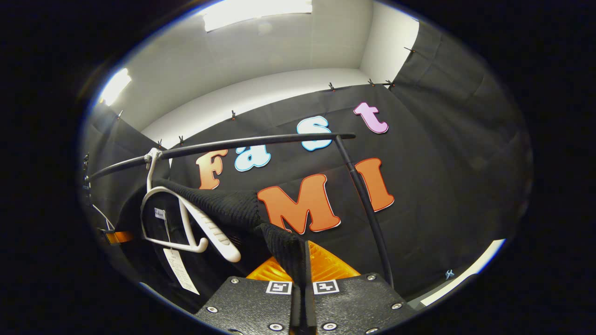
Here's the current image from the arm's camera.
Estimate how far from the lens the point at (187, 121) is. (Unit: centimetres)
161.2
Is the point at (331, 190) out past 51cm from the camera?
yes
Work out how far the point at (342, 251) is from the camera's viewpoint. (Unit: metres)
0.615
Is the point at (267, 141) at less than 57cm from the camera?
yes
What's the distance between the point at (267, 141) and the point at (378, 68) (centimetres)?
272.7
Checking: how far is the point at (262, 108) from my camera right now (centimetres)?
108.9
